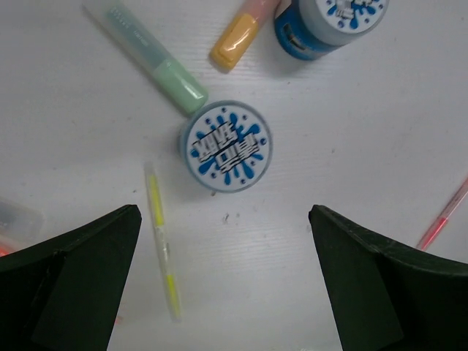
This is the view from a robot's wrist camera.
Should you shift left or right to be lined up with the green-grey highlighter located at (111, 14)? Left
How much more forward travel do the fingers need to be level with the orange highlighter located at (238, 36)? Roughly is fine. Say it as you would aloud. Sixteen centimetres
